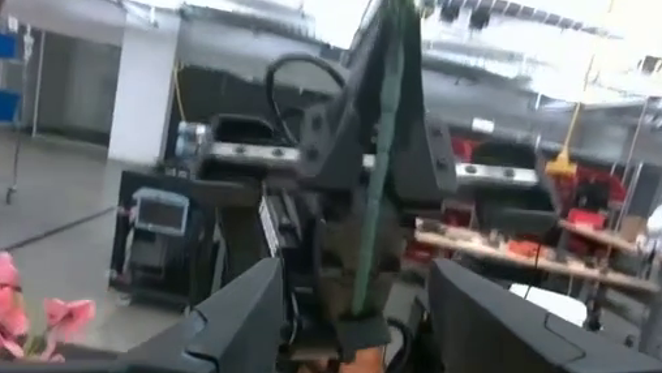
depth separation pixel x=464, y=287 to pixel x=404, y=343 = 2.27 m.
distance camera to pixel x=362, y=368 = 2.21 m.
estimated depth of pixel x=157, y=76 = 4.73 m.
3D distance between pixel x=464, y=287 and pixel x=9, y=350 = 0.26 m.
